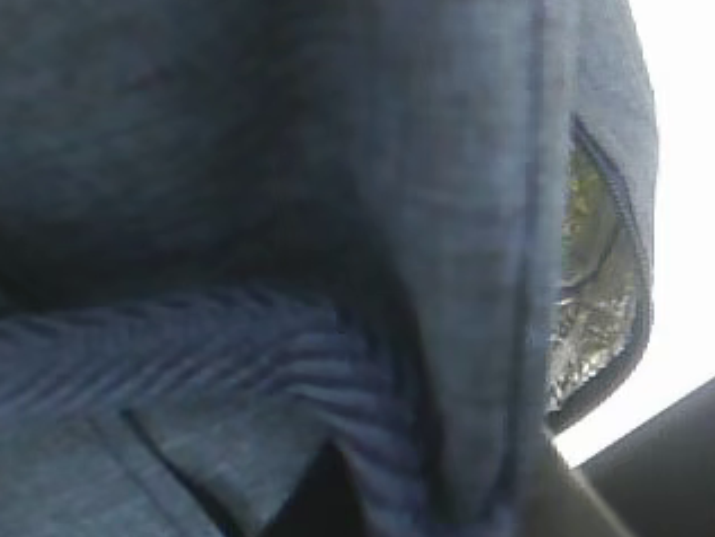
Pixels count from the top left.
1. For this image, determine the depth of the point at (691,3). Answer in centimeters.
31.8
2. What's the z-distance of the point at (398,524) from the camera in centimeters?
9.1
3. Estimate the distance between the camera and the point at (673,359). Answer in centimeters.
35.1
4. Work out how far the point at (695,12) is from the camera's viewpoint. Answer in centimeters.
31.9
5. Estimate how far the point at (673,359) lies from the point at (695,12) in the physical scene. Answer in centimeters.
10.9
